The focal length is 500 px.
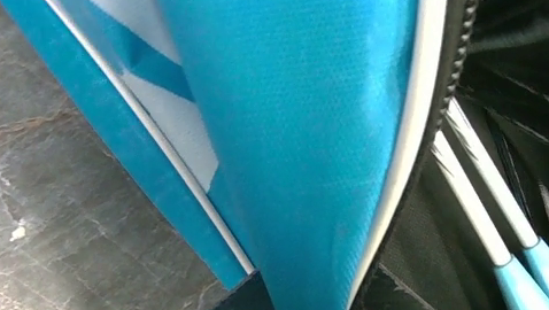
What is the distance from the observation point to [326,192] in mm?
72

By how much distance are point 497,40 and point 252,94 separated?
5.31 inches

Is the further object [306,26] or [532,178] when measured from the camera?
[532,178]

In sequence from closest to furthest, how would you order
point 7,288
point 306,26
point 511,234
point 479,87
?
point 306,26, point 7,288, point 479,87, point 511,234

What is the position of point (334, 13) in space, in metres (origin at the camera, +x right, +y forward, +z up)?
(0.008, 0.066, 0.019)

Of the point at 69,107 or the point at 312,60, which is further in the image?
the point at 69,107

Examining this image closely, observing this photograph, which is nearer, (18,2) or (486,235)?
(18,2)

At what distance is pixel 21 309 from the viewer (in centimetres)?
16.1

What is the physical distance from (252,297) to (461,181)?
0.527 ft

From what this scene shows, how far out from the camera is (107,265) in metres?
0.171

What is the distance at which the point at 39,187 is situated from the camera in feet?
0.554

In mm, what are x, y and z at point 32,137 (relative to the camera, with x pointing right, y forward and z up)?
(-78, 171, 6)

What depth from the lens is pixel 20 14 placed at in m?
0.169

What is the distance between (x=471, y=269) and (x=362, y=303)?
161mm

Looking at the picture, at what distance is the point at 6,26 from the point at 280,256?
0.146m

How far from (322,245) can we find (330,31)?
0.100 feet

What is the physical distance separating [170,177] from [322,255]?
0.108 meters

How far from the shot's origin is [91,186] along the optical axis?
17.4cm

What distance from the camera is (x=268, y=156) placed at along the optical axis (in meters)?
0.070

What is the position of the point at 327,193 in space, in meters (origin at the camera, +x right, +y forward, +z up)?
(0.008, 0.072, -0.006)

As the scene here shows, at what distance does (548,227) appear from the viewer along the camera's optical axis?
0.800 feet

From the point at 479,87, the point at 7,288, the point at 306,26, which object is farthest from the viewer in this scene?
the point at 479,87

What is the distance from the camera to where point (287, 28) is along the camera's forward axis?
66mm
